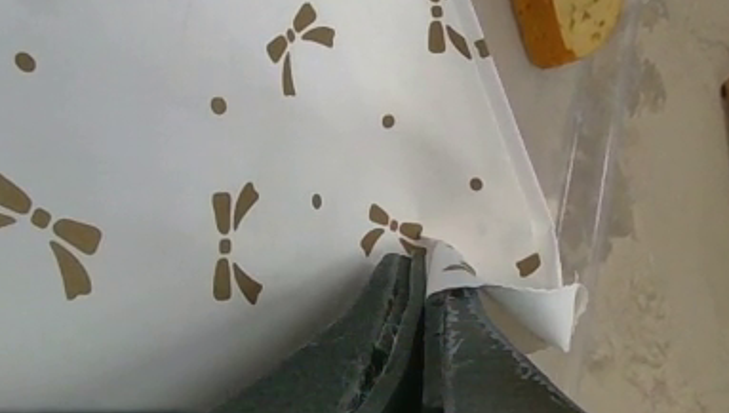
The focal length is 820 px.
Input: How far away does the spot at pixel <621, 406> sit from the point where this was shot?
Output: roughly 51.3 centimetres
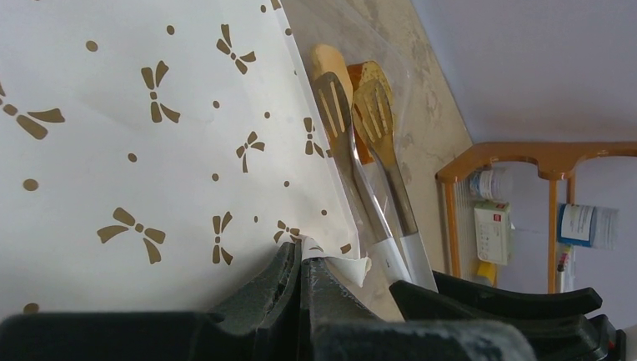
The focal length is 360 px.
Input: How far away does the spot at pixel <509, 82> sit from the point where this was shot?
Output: roughly 55.2 centimetres
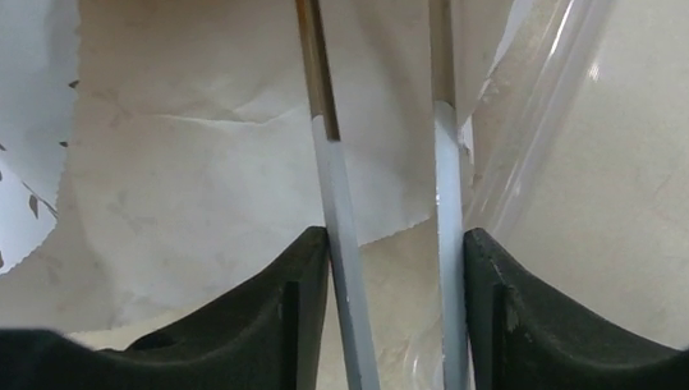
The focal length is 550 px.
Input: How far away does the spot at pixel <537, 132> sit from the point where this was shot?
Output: roughly 21.1 centimetres
